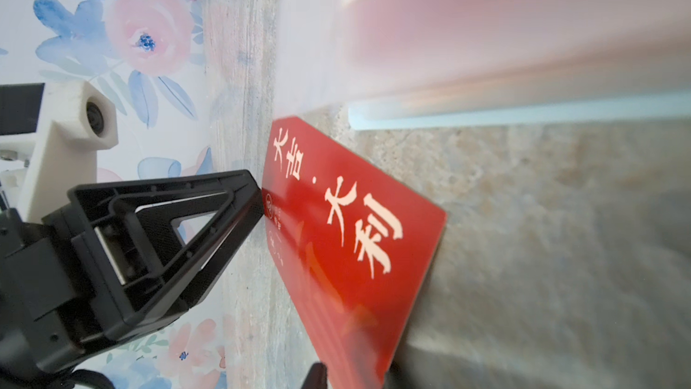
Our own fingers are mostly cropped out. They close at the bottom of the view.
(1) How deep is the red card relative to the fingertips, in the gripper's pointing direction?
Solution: Approx. 1.3 inches.
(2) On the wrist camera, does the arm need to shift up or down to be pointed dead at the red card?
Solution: Shift up.
